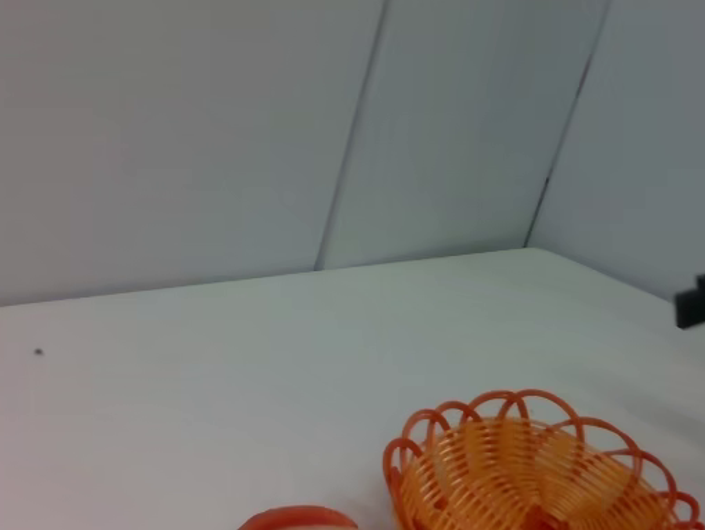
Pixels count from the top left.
Query: Work out which of the basket at (x=538, y=504) and point (x=310, y=300) is closer to the camera.
Result: the basket at (x=538, y=504)
Query: Measured from the camera, is point (x=423, y=190) farther than point (x=404, y=392)? True or false?
Result: true
Query: Work out whether point (x=314, y=155) or point (x=76, y=281) is the more distant one.
Result: point (x=314, y=155)
Query: Measure the straight-line distance from the basket at (x=538, y=504) to point (x=275, y=390).
Result: roughly 6.0 in
Query: Distance of point (x=314, y=155) relative to point (x=76, y=281)?
Result: roughly 7.9 in
